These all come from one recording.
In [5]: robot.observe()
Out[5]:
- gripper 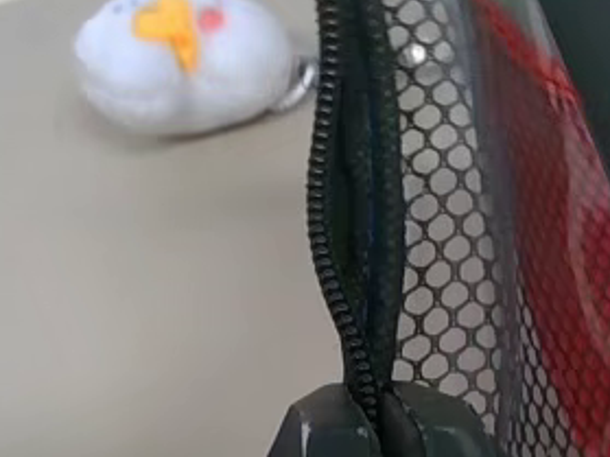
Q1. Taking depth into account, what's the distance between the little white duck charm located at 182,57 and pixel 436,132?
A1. 19.8 cm

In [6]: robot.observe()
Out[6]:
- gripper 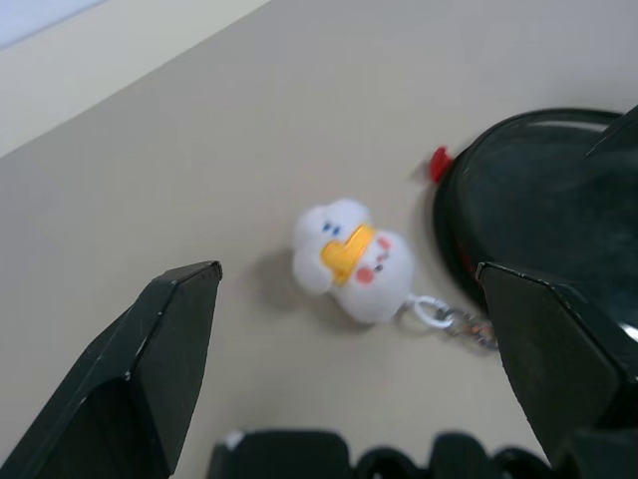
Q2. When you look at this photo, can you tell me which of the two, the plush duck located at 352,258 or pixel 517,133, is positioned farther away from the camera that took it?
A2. Pixel 517,133

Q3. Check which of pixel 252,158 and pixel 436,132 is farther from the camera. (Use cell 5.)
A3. Pixel 252,158

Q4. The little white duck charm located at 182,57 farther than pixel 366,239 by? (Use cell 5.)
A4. 19.6 cm

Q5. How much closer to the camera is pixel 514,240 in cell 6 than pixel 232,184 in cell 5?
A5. 5.9 cm

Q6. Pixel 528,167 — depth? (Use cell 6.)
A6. 23.8 cm

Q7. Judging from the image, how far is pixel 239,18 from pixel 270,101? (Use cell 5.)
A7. 2.8 cm

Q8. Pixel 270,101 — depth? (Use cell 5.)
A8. 29.3 cm

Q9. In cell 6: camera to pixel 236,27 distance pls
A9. 35.9 cm

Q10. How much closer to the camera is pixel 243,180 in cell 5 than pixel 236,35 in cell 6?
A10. 7.9 cm

